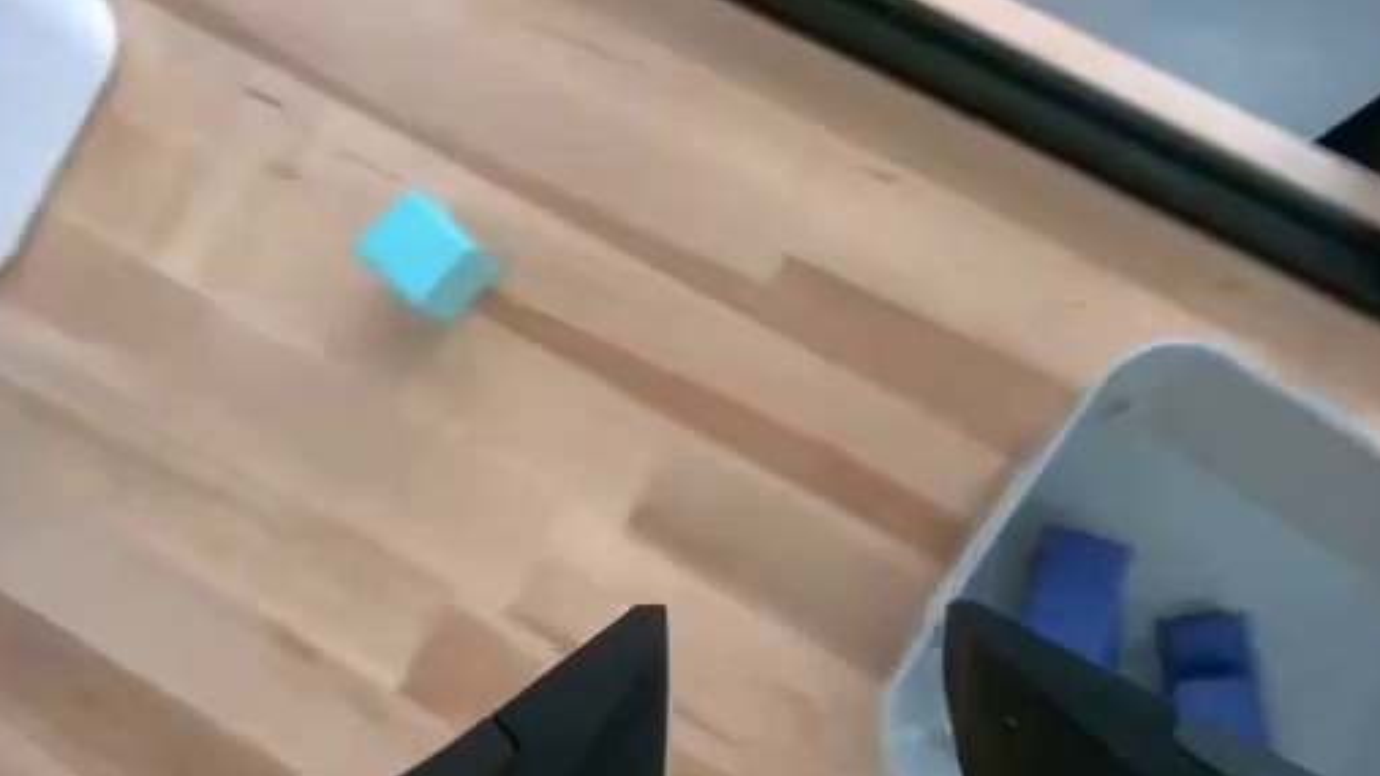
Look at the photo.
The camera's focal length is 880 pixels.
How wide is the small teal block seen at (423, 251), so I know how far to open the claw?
Roughly 1.6 in
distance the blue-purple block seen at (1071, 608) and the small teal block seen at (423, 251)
Roughly 9.4 in
